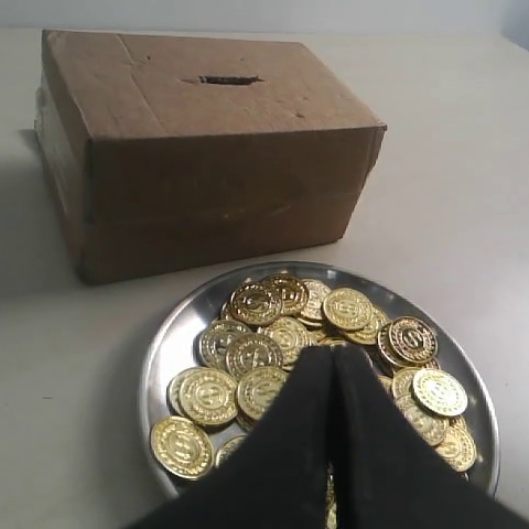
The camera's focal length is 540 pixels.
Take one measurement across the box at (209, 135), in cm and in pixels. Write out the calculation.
True span ≈ 16.6 cm
Endpoints: (203, 263), (214, 39)
Span in the image = √((214 - 203)² + (263 - 39)²) = 224 px
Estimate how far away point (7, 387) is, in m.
0.271
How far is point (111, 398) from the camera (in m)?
0.280
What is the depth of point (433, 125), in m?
0.647
